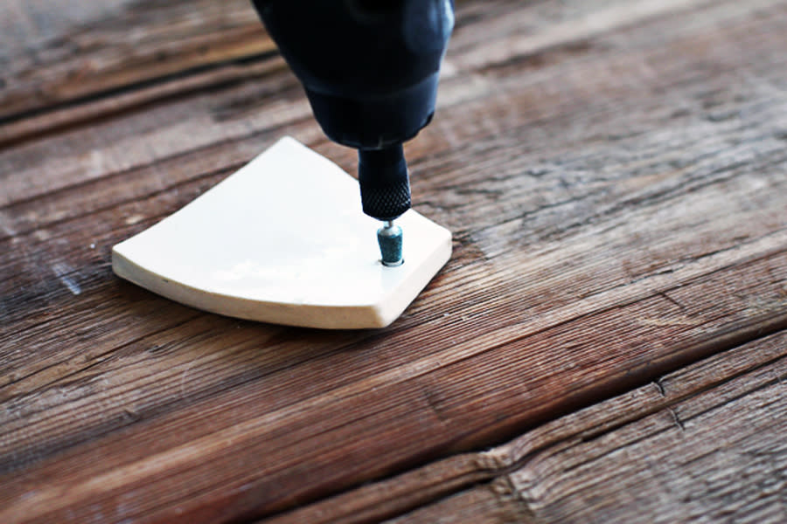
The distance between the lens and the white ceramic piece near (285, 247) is 230 millimetres.
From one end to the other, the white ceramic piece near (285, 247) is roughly 69 millimetres.
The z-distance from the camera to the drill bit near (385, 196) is 206 millimetres.
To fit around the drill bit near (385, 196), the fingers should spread 9 millimetres.
